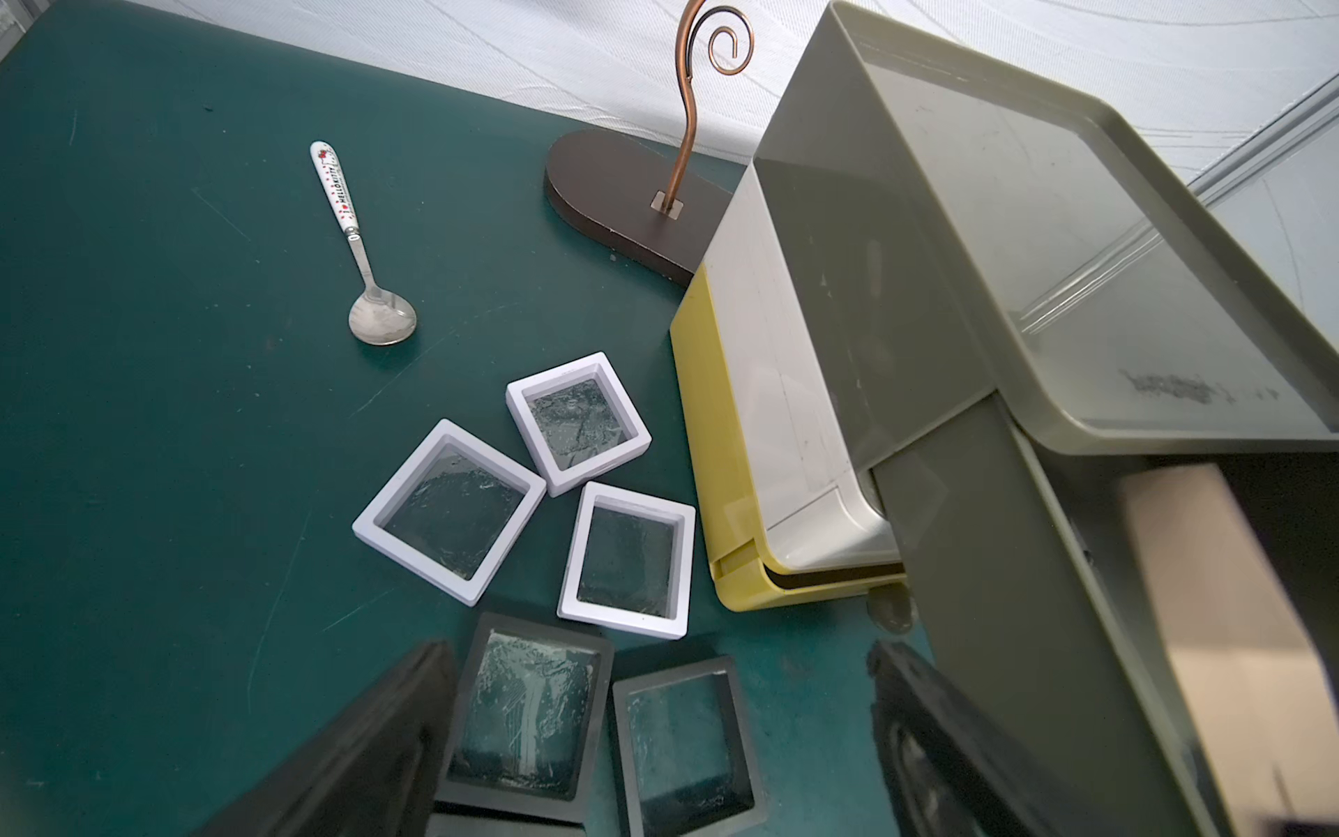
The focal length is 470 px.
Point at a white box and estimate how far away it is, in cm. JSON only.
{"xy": [448, 440], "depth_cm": 26.4}
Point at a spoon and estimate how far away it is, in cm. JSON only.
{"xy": [383, 318], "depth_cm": 28.3}
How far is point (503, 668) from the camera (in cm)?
22.9
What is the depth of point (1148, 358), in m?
0.156
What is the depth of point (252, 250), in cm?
29.2
